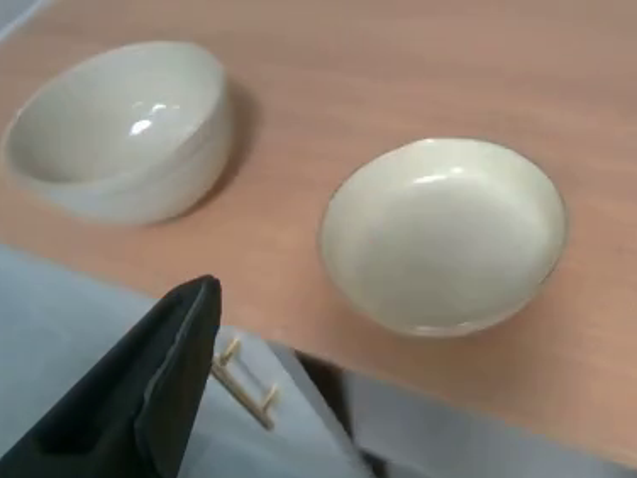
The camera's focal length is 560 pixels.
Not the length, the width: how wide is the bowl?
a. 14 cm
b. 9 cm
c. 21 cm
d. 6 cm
a
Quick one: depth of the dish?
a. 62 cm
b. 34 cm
b
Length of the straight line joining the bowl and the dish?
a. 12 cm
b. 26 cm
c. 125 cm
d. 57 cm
b
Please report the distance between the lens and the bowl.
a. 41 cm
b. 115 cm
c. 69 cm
a
